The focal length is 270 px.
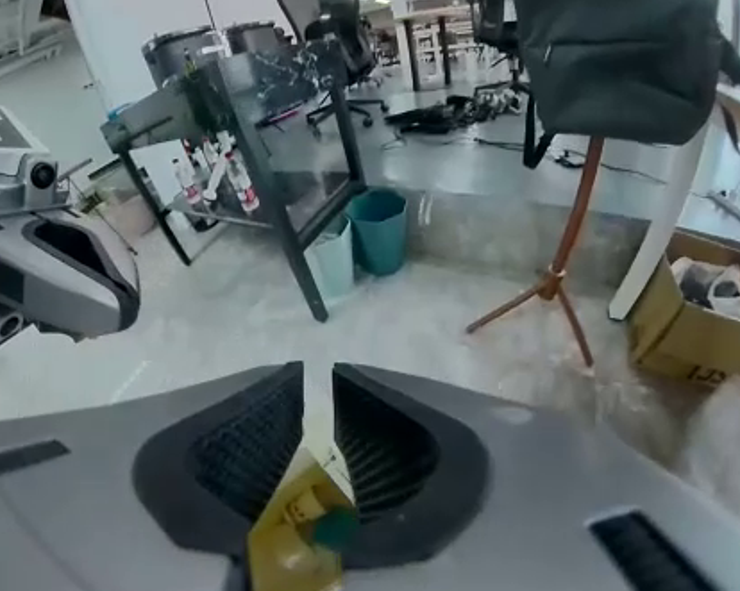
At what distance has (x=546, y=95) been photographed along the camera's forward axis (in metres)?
0.338

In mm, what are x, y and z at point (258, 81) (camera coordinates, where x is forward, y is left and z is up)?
(425, 226, 455)

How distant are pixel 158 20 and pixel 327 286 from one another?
2.395 m

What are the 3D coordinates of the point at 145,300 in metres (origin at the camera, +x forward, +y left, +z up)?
(1.157, 1.186, -0.084)

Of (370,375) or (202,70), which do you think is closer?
(370,375)

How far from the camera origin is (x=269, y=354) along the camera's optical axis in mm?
932

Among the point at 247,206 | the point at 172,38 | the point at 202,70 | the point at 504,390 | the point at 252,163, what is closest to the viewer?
the point at 202,70

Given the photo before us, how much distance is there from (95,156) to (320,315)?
519.4cm

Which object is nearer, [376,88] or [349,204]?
[349,204]

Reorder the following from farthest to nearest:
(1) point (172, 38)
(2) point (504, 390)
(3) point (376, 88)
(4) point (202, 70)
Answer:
1. (3) point (376, 88)
2. (1) point (172, 38)
3. (2) point (504, 390)
4. (4) point (202, 70)

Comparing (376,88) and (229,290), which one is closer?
(229,290)

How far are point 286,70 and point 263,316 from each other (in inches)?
34.65

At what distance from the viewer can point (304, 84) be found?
1.815 ft

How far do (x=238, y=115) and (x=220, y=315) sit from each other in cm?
88.1

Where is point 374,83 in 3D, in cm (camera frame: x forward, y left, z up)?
(296.6, -17.6, 283.3)

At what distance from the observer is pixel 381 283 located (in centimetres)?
109.9

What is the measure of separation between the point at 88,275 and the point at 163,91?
689mm

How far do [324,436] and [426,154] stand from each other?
1191 millimetres

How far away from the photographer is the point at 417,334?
0.934 metres

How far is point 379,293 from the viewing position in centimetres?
106.4

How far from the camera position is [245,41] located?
1566 mm

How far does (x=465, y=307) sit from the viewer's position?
0.976m

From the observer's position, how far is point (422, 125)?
1.374 metres
